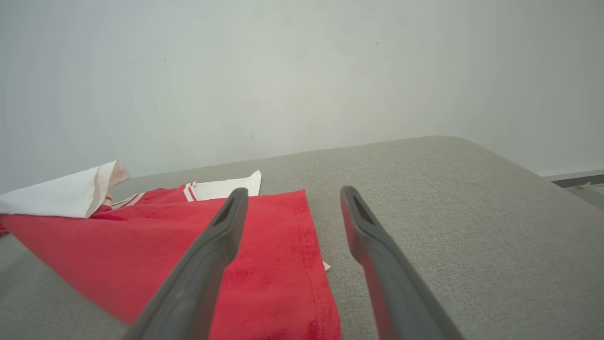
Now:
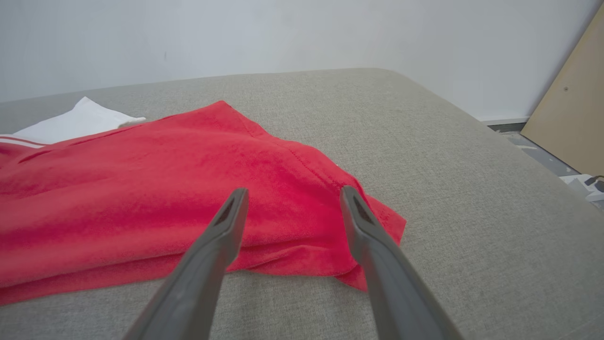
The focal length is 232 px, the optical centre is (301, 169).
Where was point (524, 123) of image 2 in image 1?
out of view
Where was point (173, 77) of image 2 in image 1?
[260, 152]
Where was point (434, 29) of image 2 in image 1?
[497, 86]
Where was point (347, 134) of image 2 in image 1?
[428, 210]
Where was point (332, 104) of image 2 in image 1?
[407, 179]
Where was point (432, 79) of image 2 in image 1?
[503, 131]
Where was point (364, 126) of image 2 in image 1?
[442, 201]
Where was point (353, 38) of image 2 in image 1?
[414, 106]
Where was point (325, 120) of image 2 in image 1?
[405, 197]
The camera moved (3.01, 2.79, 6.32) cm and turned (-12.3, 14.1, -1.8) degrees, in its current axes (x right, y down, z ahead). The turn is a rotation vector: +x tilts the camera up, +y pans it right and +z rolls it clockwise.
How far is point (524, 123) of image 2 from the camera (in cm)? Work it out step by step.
Match in image 1: out of view, so can't triangulate
Depth by eye: about 92.5 cm
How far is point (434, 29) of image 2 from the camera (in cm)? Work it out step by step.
Match in image 1: (497, 86)
Lens distortion: too large to triangulate
Depth by eye: about 63.1 cm
